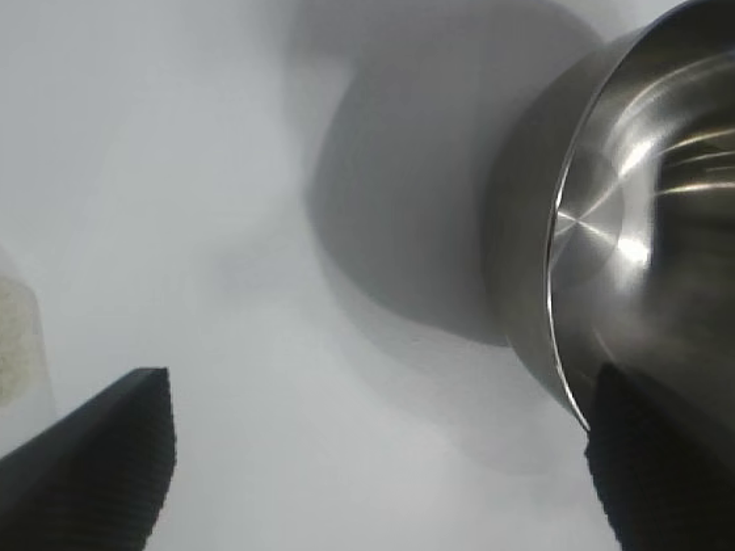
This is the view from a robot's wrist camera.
Input: What's the depth to pixel x=512, y=9? Answer in centimeters. Leave out the unit.
Output: 31.6
Input: Given pixel x=351, y=396 and pixel x=252, y=146, return the one farther from the camera.
Output: pixel x=351, y=396
Input: If I'm looking through this camera, how far away is pixel x=423, y=122? Answer in centimeters. Leave out the unit.
Output: 30.9
Input: Say whether pixel x=227, y=239 is located less than 10 centimeters from the camera that shot this.
Output: no
